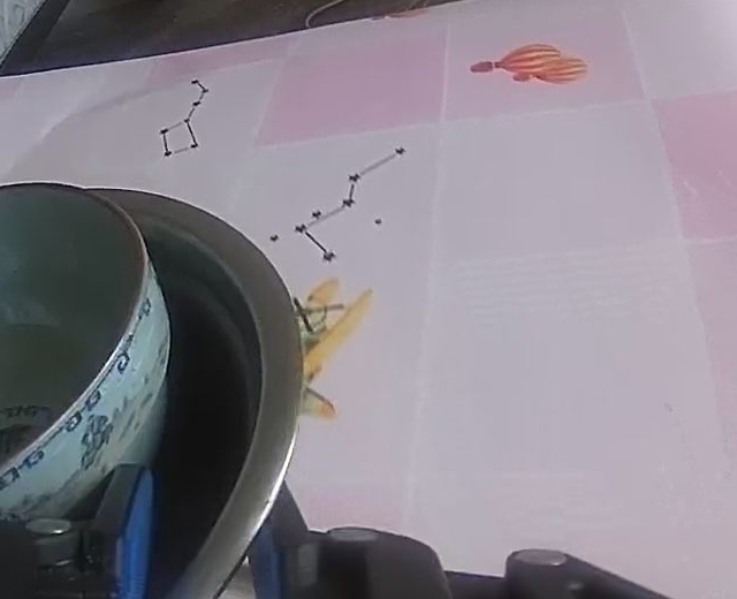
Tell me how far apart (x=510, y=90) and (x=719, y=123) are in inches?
4.31

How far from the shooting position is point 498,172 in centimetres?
38.4

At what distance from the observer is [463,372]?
12.22 inches

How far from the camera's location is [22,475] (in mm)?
122

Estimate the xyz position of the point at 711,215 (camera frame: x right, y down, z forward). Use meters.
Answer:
(0.142, -0.033, 0.333)

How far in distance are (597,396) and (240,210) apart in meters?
0.202

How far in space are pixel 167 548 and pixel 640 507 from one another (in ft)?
0.560

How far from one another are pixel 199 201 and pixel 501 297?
171 mm

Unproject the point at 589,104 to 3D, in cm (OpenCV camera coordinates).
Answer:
(11.0, -9.3, 40.4)

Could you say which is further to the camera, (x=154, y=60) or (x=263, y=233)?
(x=154, y=60)

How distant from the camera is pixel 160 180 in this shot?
447mm

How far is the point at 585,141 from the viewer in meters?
0.384

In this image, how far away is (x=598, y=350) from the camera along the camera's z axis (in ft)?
0.990

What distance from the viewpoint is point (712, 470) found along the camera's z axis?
0.257m

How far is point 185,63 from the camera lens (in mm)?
547

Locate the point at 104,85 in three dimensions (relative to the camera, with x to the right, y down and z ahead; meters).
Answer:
(-0.177, -0.147, 0.555)

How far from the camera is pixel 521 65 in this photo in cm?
44.0

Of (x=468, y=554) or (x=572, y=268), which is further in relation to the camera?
(x=572, y=268)

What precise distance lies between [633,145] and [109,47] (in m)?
1.525

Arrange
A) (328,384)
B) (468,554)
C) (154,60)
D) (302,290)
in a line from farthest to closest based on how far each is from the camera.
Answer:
1. (154,60)
2. (302,290)
3. (328,384)
4. (468,554)

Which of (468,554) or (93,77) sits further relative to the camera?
(93,77)

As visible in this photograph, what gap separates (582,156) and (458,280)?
90 mm

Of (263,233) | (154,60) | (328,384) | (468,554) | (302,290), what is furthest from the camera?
(154,60)
